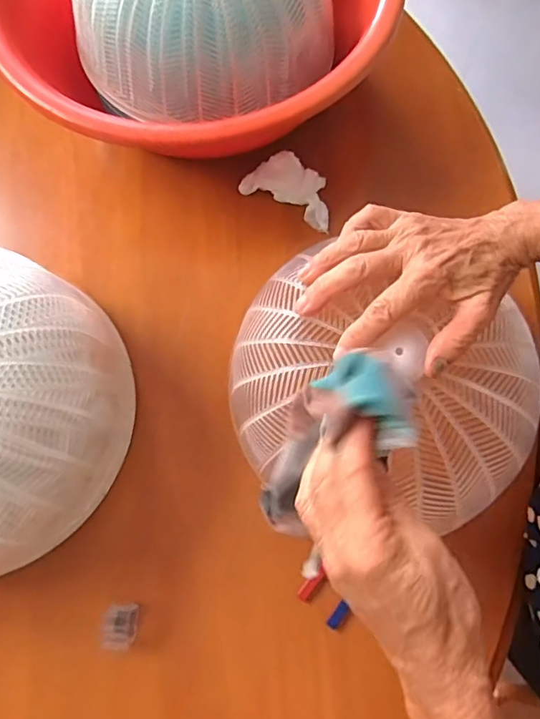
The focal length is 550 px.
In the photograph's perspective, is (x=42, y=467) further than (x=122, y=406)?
No

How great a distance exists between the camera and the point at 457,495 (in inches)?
14.99

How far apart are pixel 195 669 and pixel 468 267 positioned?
1.138 feet

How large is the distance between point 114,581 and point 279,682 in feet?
0.466

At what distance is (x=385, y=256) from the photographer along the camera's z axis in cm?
35.6

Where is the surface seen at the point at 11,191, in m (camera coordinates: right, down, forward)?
(-0.250, -0.168, 0.532)

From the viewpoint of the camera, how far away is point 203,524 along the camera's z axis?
17.87 inches

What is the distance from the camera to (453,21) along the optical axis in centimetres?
148.7

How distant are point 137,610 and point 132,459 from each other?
108 millimetres

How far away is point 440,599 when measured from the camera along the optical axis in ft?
0.903

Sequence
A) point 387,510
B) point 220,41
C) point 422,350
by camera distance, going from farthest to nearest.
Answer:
point 220,41 > point 422,350 > point 387,510

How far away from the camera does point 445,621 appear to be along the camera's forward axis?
10.77 inches

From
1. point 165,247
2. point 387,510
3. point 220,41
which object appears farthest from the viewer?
point 165,247

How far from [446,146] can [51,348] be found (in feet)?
1.359

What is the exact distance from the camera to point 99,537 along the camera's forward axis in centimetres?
46.1

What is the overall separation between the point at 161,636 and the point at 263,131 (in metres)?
0.390

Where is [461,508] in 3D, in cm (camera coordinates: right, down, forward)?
(13.2, 9.7, 38.7)

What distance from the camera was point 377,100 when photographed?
522 mm

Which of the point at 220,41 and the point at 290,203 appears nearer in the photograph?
the point at 220,41

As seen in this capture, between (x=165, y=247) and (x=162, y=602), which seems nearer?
(x=162, y=602)

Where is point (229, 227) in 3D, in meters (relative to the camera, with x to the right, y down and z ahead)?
(-0.037, -0.129, 0.513)

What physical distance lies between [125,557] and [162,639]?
6.3cm

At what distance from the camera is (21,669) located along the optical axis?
455mm
